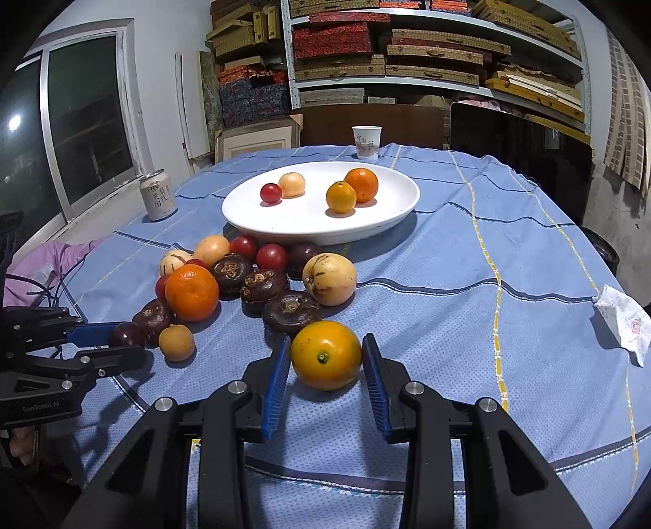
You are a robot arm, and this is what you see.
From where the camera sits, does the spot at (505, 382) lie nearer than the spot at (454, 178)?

yes

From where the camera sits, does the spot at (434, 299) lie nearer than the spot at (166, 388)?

no

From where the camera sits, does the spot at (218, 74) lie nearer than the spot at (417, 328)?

no

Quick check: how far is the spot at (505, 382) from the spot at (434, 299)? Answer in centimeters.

I get 8.9 centimeters.

